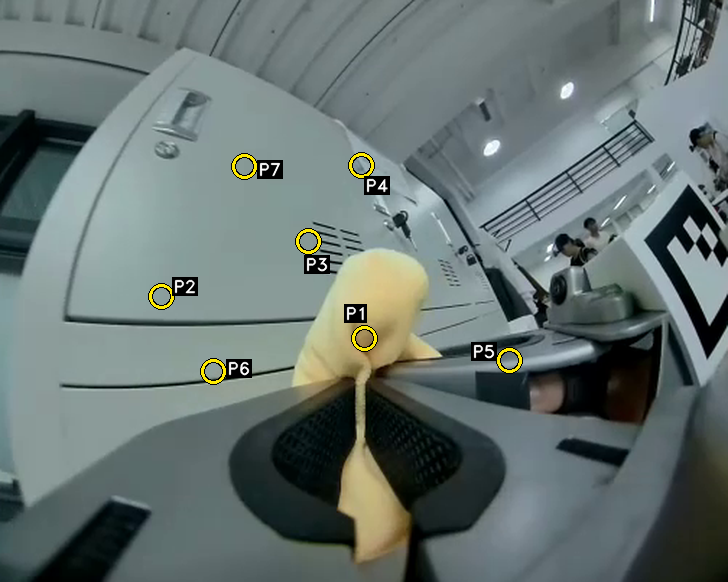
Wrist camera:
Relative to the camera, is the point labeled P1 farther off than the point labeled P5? Yes
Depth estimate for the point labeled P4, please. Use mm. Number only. 381
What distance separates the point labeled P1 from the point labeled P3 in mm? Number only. 126
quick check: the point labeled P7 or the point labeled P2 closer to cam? point labeled P2
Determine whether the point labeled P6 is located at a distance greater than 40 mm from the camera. Yes
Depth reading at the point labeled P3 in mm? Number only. 196
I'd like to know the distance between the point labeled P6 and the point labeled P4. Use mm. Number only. 407
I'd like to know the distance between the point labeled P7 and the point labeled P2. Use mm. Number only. 149
